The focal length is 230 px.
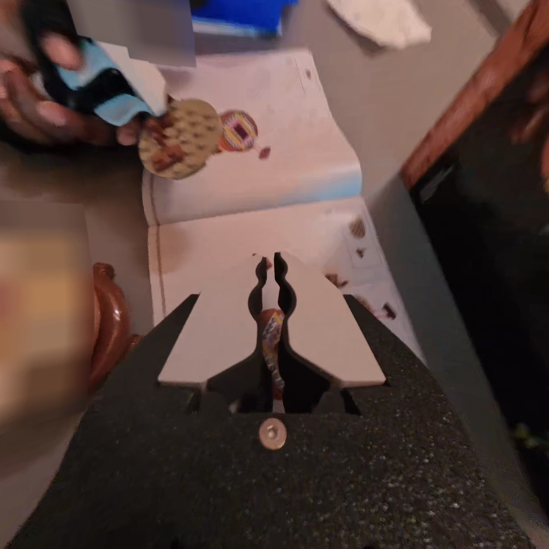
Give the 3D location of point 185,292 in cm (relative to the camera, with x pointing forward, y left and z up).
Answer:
(16.6, 6.4, -1.3)

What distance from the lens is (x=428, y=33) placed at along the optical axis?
275 millimetres

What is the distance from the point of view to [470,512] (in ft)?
0.13

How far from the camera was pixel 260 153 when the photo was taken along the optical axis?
7.94 inches

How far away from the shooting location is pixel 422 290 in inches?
6.91

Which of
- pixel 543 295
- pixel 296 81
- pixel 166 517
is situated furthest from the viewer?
pixel 296 81

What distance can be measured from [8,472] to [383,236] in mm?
286

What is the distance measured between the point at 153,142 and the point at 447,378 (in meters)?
0.23

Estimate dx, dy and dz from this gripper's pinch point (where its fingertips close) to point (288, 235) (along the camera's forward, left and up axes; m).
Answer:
(0.041, -0.012, 0.021)

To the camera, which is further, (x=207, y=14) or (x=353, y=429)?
(x=207, y=14)

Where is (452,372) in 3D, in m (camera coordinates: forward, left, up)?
(0.157, -0.122, -0.067)

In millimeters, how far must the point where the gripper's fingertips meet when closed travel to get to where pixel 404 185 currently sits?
151

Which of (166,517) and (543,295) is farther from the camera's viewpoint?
(543,295)

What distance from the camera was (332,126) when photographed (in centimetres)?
22.0

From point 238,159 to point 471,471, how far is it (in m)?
0.22

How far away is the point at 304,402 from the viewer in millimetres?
147

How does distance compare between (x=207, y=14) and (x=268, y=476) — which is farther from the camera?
(x=207, y=14)

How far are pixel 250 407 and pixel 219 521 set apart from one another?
0.378 feet

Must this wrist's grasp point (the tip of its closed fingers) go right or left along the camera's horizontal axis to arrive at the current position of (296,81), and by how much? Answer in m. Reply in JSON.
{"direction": "right", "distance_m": 0.024}

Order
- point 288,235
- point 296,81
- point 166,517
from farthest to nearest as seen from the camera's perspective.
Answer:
point 296,81
point 288,235
point 166,517

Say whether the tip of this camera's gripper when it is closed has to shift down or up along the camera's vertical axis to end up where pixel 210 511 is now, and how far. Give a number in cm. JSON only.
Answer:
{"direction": "down", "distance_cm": 5.1}

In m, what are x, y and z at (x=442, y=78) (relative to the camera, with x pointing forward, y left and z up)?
(0.255, -0.186, 0.217)

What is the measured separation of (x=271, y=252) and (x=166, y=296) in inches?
3.28

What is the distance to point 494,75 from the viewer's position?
126 mm

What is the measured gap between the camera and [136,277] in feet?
0.55

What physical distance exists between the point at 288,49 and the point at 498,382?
363 millimetres

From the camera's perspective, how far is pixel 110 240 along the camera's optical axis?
17.6cm
